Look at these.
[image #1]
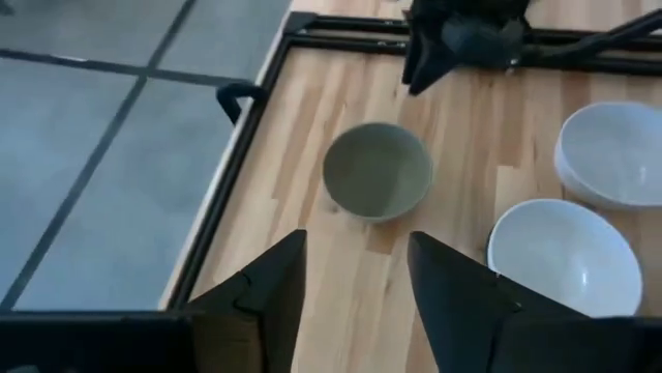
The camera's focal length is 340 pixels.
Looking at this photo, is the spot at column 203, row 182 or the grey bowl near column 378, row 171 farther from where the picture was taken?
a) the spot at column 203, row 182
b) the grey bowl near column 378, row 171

a)

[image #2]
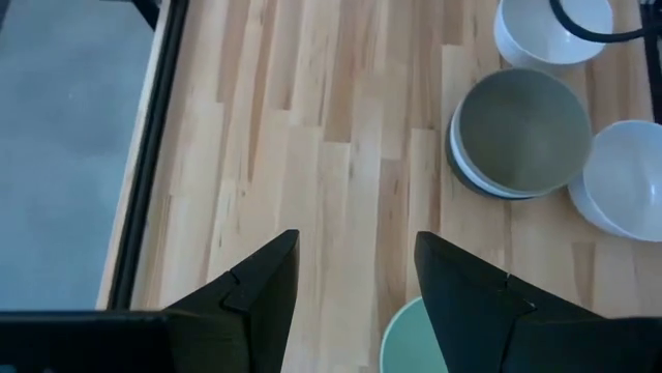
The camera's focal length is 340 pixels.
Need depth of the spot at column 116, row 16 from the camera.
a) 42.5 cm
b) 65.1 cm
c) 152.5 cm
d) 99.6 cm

c)

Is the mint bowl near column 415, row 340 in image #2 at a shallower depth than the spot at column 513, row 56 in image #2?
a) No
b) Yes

b)

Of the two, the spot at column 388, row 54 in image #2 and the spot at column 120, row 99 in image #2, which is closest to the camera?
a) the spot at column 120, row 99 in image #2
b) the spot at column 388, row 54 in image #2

b)

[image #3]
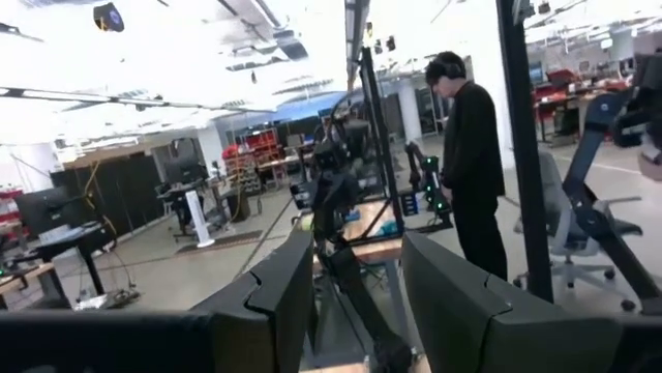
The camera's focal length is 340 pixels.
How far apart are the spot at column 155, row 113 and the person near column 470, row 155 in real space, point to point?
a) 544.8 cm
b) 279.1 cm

a)

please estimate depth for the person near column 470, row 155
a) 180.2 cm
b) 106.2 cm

a)

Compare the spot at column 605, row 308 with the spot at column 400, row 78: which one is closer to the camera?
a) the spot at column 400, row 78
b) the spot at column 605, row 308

b)

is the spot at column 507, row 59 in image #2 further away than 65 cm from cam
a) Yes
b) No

b)

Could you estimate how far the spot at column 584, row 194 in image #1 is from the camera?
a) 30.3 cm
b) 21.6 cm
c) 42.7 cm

c)

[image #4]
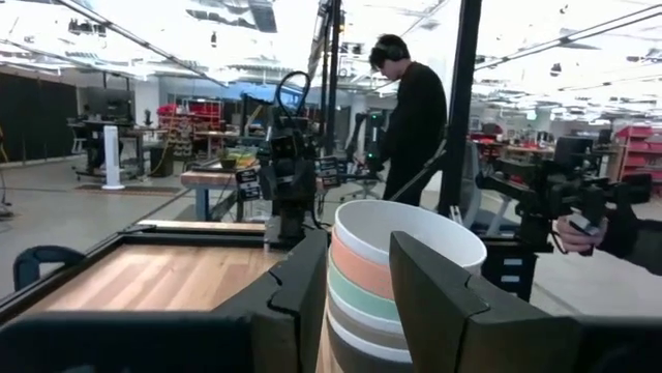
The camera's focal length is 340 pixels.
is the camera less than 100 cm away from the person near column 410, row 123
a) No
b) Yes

a)

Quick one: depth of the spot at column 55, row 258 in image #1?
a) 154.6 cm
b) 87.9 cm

a)

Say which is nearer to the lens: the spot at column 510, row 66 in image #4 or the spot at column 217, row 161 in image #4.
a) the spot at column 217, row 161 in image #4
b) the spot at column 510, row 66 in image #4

a)

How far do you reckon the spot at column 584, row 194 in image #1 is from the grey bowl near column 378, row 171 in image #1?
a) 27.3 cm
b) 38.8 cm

a)

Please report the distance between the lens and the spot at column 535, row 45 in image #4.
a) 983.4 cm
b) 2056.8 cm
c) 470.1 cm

c)

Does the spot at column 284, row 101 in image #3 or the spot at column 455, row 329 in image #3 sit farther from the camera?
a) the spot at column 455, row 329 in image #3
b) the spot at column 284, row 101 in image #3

b)

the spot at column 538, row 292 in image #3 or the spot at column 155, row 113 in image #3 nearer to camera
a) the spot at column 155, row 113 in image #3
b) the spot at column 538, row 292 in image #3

b)

